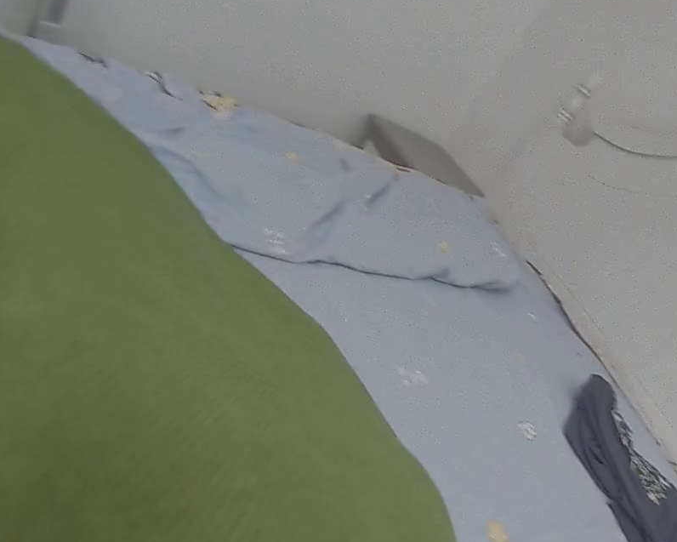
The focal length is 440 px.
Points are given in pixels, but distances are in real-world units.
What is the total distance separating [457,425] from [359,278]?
29.2 cm

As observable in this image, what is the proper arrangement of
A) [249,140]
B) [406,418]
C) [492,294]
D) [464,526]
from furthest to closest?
1. [492,294]
2. [249,140]
3. [406,418]
4. [464,526]

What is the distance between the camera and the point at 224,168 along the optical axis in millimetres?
674

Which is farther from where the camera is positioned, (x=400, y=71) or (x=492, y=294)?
(x=400, y=71)

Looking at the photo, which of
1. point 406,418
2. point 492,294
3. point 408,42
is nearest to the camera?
point 406,418

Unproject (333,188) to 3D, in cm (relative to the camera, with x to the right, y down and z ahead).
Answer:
(-1.0, -14.9, 80.2)

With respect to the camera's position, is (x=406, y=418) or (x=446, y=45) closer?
(x=406, y=418)

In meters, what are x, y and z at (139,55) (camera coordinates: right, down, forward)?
(-0.673, -0.718, 1.377)

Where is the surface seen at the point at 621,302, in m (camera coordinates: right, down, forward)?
(0.764, 0.070, 1.041)

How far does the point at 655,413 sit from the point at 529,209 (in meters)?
0.76

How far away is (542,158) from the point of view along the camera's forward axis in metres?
1.37

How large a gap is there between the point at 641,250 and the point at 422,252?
0.67m

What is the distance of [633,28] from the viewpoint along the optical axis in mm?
1153

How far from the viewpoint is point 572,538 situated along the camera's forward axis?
486 mm

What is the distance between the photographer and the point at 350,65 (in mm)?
1586

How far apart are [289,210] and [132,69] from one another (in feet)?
1.79

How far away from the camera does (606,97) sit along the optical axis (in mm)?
1203

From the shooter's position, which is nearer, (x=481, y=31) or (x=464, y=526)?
(x=464, y=526)

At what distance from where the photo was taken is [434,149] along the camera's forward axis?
1784mm

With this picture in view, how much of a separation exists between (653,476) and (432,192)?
2.685 feet

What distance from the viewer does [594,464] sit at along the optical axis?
640 millimetres

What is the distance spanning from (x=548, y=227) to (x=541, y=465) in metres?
0.91

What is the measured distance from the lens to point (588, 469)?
0.63 m
